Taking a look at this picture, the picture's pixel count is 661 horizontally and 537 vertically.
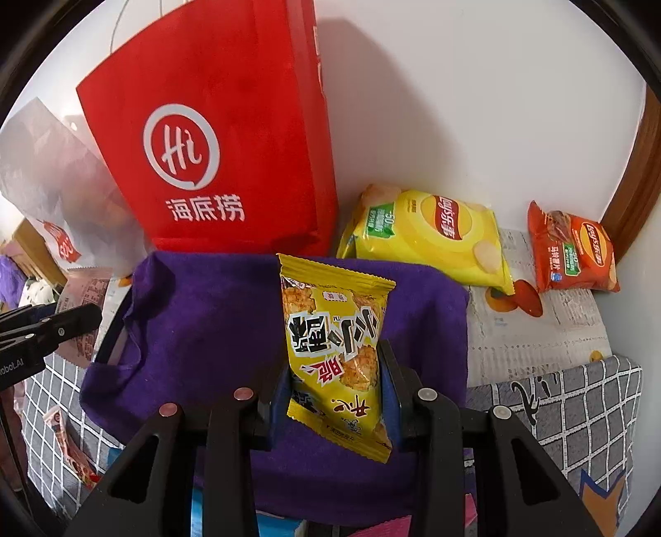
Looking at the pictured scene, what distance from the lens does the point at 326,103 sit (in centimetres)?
20.6

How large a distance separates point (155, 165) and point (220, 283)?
5.50 inches

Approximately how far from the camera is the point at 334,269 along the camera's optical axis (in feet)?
0.330

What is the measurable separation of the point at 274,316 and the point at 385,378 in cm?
15.7

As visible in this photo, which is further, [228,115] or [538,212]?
[538,212]

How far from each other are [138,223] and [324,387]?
12.87 inches

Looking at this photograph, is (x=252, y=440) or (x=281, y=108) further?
(x=281, y=108)

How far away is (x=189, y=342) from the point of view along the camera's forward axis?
215mm

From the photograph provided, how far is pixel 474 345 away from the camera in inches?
7.90

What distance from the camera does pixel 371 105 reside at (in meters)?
0.213

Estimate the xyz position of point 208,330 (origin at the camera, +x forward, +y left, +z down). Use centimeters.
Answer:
(22.3, 12.4, 4.8)

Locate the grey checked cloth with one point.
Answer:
(578, 405)

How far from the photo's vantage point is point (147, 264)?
241 millimetres

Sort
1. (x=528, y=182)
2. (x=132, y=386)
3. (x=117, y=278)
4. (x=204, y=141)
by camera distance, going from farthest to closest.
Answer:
1. (x=117, y=278)
2. (x=528, y=182)
3. (x=132, y=386)
4. (x=204, y=141)

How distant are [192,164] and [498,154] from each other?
0.318 metres

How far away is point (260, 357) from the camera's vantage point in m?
0.205

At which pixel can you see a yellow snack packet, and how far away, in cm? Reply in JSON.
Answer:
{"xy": [334, 343], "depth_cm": 9.3}

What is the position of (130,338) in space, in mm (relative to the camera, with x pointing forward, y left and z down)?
(208, 227, 64)

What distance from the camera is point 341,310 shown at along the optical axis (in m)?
0.097
